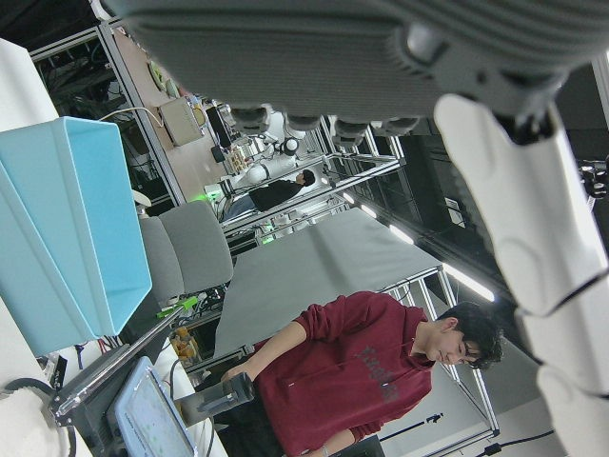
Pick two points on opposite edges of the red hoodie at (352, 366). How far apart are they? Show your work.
Physical size ≈ 57.6 cm
Opposite edges: (260, 395), (410, 349)
Size in pixels = √((410 - 260)² + (395 - 349)²) = 157 px
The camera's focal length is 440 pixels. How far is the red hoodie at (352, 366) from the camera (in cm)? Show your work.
Distance from the camera = focal length · physical size / size in pixels = 440 · 57.6 / 157 = 161.4 cm
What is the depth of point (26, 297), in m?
0.62
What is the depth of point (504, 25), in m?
0.07
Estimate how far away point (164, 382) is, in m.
1.18
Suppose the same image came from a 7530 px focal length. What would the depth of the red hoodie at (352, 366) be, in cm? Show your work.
Distance from the camera = focal length · physical size / size in pixels = 7530 · 57.6 / 157 = 2762.6 cm
